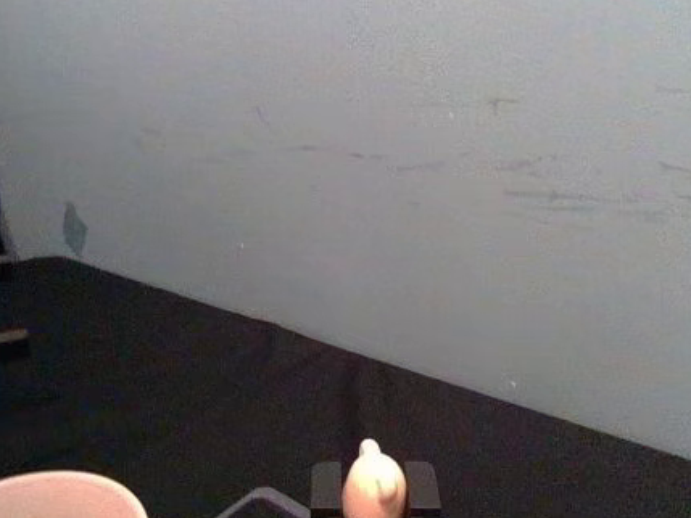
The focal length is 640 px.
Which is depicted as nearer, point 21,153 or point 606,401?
point 606,401

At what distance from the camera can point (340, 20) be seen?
18.47 inches

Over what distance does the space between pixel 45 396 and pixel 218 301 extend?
0.666 feet

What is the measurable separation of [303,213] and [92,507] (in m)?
0.312

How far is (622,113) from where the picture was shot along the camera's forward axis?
36.7cm

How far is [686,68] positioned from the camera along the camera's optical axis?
1.116 ft

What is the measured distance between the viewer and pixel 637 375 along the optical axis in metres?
0.409

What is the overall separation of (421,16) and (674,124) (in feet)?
0.573

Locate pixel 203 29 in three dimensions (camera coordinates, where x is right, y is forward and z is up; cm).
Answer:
(-12.4, 56.1, 20.1)

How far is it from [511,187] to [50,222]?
681mm

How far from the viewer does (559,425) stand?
0.433 metres

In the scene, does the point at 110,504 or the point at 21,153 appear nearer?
the point at 110,504

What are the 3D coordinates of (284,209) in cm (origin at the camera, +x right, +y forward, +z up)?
(-5.5, 56.9, 4.4)

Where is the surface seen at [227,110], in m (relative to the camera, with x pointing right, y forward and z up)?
(-0.106, 0.574, 0.134)

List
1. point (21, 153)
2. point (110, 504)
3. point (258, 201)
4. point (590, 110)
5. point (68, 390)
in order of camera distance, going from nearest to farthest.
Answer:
point (110, 504), point (590, 110), point (68, 390), point (258, 201), point (21, 153)

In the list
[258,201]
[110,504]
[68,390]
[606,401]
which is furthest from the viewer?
[258,201]

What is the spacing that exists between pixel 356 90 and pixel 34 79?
0.494 m

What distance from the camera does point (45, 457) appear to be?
445 millimetres

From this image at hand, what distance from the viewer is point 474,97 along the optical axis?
0.422 meters

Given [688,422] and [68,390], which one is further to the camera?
[68,390]

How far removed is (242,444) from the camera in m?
0.440

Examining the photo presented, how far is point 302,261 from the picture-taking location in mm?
575

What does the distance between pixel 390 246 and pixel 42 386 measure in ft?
1.061
